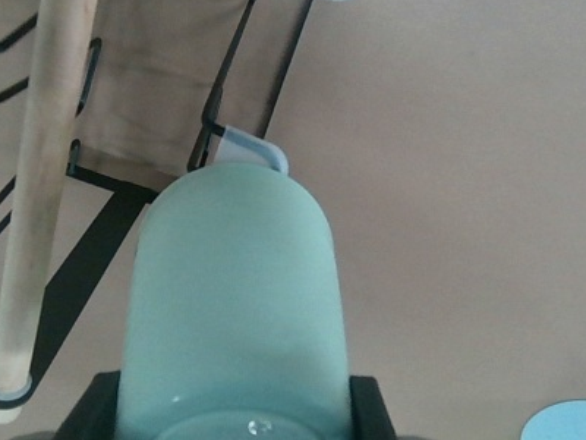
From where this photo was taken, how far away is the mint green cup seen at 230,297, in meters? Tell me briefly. The depth is 0.138 m.
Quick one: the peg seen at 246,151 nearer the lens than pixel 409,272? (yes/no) Yes
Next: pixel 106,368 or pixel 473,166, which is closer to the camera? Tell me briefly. That would be pixel 473,166.
